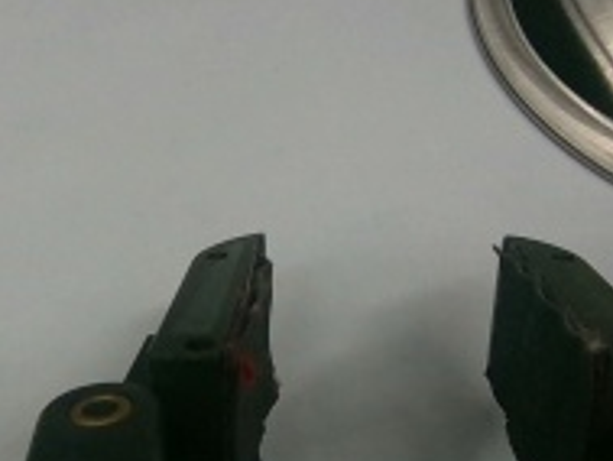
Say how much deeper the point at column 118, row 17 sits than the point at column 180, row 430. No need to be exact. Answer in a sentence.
Seen from the camera, the point at column 118, row 17 lies further off than the point at column 180, row 430 by about 11 centimetres.
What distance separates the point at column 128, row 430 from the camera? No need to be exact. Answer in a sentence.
In this image, the depth of the point at column 128, row 430 is roughly 6 centimetres.
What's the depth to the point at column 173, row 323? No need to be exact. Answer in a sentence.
The point at column 173, row 323 has a depth from the camera of 8 centimetres.
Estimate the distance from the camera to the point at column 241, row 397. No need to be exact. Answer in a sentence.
The point at column 241, row 397 lies at roughly 7 centimetres from the camera.
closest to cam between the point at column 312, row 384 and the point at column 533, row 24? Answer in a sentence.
Between the point at column 312, row 384 and the point at column 533, row 24, the one that comes first in depth is the point at column 312, row 384.
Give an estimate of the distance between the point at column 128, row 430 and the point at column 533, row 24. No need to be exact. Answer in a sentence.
The real-world distance between the point at column 128, row 430 and the point at column 533, row 24 is approximately 13 centimetres.
